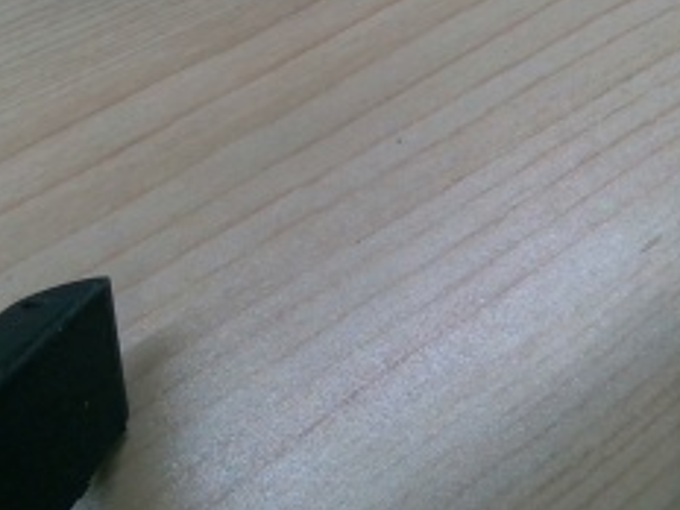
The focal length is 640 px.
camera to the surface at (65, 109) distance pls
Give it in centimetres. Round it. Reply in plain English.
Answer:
17 centimetres or so.
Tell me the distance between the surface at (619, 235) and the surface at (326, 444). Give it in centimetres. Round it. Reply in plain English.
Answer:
Roughly 8 centimetres in a straight line.
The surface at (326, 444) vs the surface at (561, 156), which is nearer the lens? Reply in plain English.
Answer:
I'd say the surface at (326, 444).
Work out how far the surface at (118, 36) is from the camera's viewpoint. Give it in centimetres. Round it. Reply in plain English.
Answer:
18 centimetres.
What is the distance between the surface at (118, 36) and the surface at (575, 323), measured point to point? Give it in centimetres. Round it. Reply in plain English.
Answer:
My estimate is 15 centimetres.
